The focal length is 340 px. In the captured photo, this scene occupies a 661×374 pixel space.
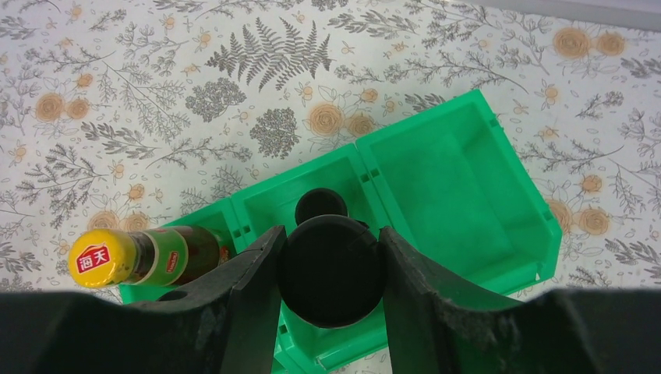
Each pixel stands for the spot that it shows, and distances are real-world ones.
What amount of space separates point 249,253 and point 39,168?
18.08 inches

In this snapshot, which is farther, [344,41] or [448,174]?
[344,41]

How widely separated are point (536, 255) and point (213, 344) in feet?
1.040

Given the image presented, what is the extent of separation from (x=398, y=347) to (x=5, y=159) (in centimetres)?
54.6

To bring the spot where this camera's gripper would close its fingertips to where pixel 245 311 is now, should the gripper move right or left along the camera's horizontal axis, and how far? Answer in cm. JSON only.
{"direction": "left", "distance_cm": 2.1}

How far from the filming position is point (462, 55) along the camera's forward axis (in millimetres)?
388

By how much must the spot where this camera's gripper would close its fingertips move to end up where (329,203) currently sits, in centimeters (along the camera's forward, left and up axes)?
(11.2, 0.3, 0.8)

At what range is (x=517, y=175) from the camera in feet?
0.917

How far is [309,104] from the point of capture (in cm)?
39.5

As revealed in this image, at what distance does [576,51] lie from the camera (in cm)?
37.6

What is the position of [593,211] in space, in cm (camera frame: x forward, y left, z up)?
(34.2, -26.6, -2.1)

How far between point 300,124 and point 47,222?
1.064 ft

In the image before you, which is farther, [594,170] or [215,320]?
[594,170]

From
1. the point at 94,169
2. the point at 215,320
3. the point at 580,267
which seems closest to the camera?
the point at 215,320

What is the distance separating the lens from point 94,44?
1.445 ft

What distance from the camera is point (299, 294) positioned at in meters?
0.120

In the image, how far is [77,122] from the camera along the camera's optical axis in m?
0.421

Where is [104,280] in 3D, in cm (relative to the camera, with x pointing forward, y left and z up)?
(17.9, 12.3, -4.8)

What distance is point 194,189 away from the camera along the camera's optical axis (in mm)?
388

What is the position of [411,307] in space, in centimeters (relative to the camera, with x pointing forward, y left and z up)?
(8.4, -1.9, -2.9)

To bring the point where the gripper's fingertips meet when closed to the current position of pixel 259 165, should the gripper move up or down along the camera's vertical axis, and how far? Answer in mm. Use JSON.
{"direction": "up", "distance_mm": 47}

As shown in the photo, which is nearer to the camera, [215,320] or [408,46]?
[215,320]

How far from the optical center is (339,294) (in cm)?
12.0

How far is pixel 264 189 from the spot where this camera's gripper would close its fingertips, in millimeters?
161

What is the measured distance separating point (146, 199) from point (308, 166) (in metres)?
0.219

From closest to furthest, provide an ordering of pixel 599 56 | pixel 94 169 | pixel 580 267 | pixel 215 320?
pixel 215 320, pixel 580 267, pixel 599 56, pixel 94 169

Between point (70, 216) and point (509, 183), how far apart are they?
18.91 inches
